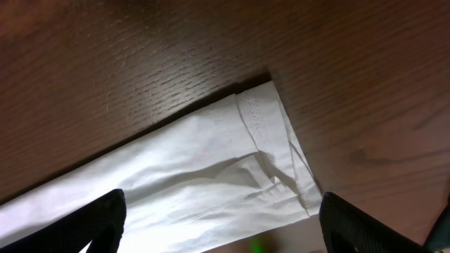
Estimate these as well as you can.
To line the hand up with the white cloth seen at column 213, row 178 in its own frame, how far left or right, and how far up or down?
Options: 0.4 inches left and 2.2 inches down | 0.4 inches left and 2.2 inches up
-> 0.4 inches left and 2.2 inches down
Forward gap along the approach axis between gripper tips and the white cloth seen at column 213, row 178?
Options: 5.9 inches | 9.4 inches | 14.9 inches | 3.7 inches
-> 3.7 inches
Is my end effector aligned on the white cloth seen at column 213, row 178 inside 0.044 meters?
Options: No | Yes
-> No
